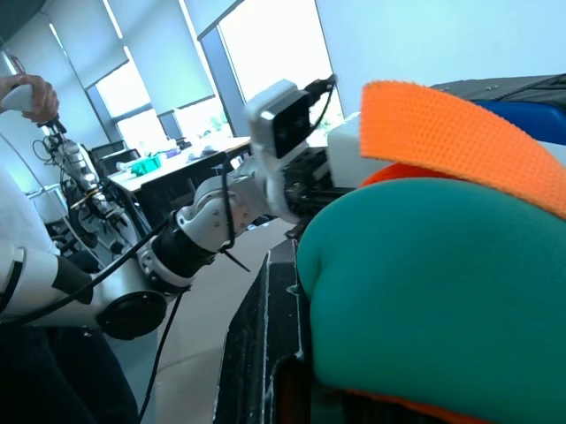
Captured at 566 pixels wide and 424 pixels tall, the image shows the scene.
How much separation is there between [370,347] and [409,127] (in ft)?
0.132

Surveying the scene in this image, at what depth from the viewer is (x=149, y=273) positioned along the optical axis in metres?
0.350

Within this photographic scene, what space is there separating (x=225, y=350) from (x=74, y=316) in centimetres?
32.9

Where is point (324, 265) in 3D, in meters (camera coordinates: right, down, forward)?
(0.008, 0.010, 0.065)

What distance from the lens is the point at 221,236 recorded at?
1.101 ft

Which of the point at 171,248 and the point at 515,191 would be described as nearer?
the point at 515,191

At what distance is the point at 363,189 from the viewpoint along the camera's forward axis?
0.064m

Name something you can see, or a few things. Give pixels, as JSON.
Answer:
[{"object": "person", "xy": [45, 102]}]

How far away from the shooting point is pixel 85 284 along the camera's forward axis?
33.4cm

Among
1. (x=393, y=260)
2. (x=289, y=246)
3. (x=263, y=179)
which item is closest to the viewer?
(x=393, y=260)

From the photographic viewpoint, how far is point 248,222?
348 millimetres

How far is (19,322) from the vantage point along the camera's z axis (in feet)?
0.982

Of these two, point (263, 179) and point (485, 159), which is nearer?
point (485, 159)

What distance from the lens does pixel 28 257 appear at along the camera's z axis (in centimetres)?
30.7

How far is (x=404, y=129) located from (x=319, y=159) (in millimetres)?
187

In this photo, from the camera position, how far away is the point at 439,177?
6.6 centimetres

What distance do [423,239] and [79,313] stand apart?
35.9 cm

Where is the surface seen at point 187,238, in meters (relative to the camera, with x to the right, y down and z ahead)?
(-0.086, 0.026, 0.332)
